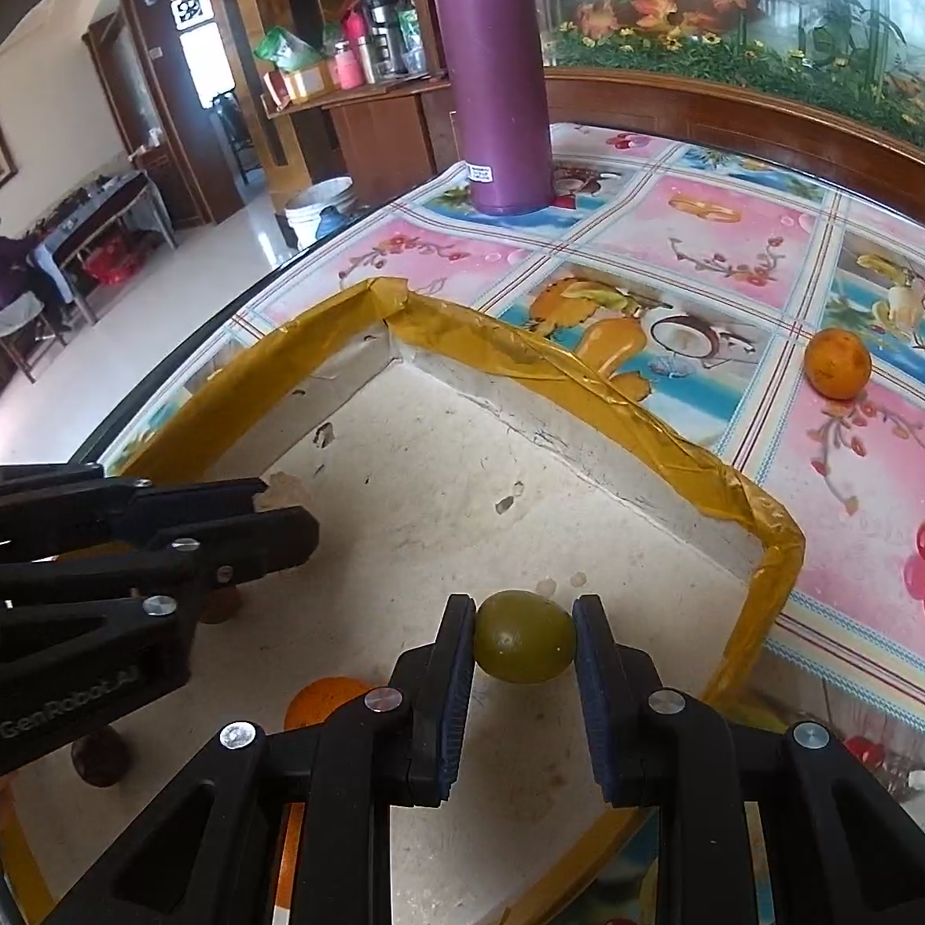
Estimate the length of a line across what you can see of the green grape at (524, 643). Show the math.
Actual span ≈ 2.4 cm
Edges: (511, 589), (535, 684)
Span in pixels = √((535 − 511)² + (684 − 589)²) = 98 px
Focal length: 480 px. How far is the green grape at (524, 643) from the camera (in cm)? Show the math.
Depth = focal length × actual span / span in pixels = 480 × 2.4 / 98 = 11.8 cm
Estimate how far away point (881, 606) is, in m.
0.128
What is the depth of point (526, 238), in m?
0.279
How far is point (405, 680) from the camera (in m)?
0.087
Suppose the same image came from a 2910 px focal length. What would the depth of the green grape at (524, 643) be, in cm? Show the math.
Depth = focal length × actual span / span in pixels = 2910 × 2.4 / 98 = 71.3 cm
